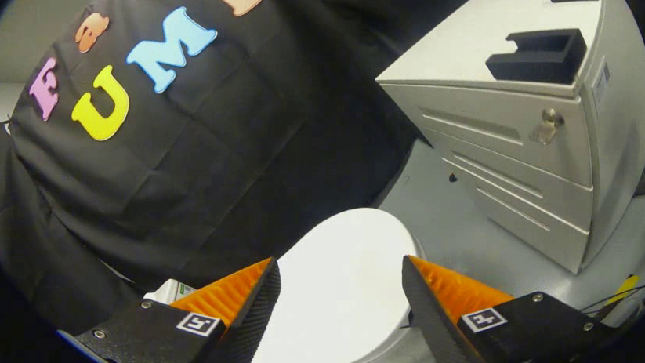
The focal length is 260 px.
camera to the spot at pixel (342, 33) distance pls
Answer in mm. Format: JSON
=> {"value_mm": 926}
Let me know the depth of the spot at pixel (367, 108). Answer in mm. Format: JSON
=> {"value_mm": 1135}
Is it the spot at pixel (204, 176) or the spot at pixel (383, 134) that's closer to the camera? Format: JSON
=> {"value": "spot at pixel (204, 176)"}
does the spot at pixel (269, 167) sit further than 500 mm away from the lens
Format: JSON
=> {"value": true}
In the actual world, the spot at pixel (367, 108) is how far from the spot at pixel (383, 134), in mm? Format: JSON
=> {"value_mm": 169}
